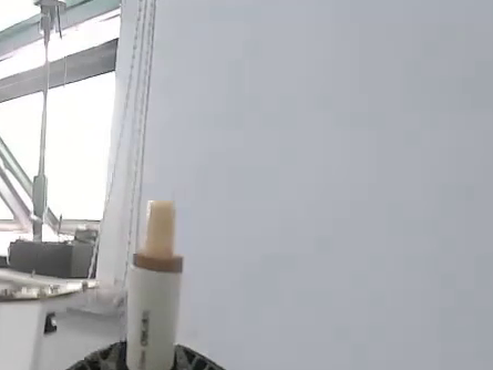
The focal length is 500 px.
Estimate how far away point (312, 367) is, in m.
0.456
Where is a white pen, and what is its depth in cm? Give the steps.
Pixel: (147, 299)
Edge pixels: (126, 358), (173, 362)
Size in pixels = √((173 - 126)² + (362 - 358)²) = 47 px
Real size ≈ 1.1 cm
Distance = focal length · real size / size in pixels = 500 · 1.1 / 47 = 11.7 cm
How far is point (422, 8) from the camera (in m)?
0.434
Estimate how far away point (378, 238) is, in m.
0.429
